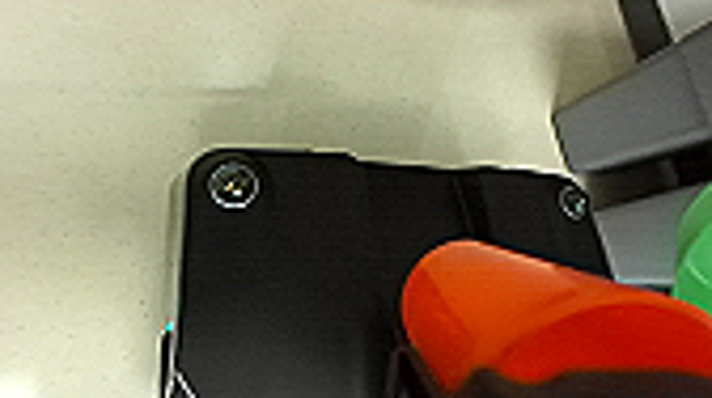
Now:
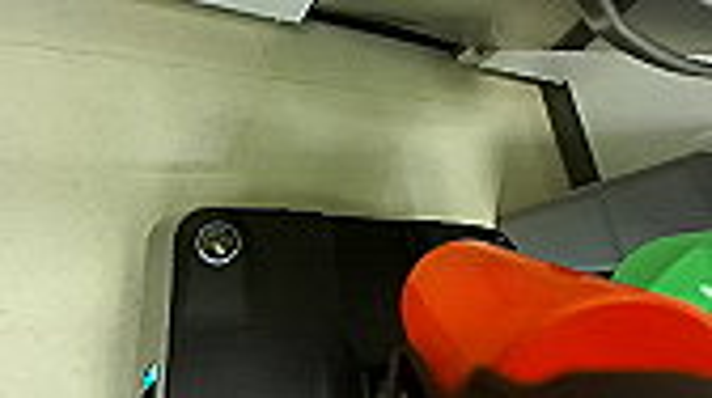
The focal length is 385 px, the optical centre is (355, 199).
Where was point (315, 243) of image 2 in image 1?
[344, 189]
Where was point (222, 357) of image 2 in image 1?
[239, 309]
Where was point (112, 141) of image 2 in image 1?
[142, 95]
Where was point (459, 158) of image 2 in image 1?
[520, 107]
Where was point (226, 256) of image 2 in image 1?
[243, 200]
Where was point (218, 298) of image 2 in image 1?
[234, 246]
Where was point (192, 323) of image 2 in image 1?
[206, 272]
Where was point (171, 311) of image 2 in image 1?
[183, 258]
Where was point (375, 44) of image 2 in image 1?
out of view
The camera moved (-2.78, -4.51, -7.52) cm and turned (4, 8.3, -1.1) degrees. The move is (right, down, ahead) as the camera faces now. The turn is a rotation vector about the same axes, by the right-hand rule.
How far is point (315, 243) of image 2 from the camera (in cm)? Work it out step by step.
In image 1: (344, 189)
Lens distortion: small
Corrected for the turn = (344, 189) rotated by (-4, -8.3, 1.1) degrees = (287, 215)
Shift in x = 287 − 315 = -28 px
Pixels from centre = 287 − 355 = -68 px
Depth = (focal length × move right − pixels from centre × move ahead) / shift = (385 × (-2.78) − (-68) × (-7.52)) / (-28) = (-1070.3 − 511.36) / (-28) = -1581.66 / (-28) = 56.5 cm
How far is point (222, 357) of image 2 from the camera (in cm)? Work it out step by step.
In image 1: (239, 309)
Lens distortion: small
Corrected for the turn = (239, 309) rotated by (-4, -8.3, 1.1) degrees = (169, 343)
Shift in x = 169 − 222 = -53 px
Pixels from centre = 169 − 355 = -186 px
Depth = (focal length × move right − pixels from centre × move ahead) / shift = (385 × (-2.78) − (-186) × (-7.52)) / (-53) = (-1070.3 − 1398.72) / (-53) = -2469.02 / (-53) = 46.6 cm
